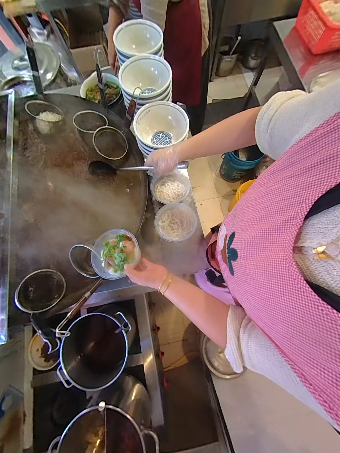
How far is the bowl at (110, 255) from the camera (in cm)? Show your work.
Opposite edges: (115, 228), (115, 279)
True size ≈ 15.5 cm
Size in pixels = 279 - 228 = 51 px
Focal length ≈ 150 px
Distance = focal length × true size / size in pixels = 150 × 15.5 / 51 = 45.6 cm
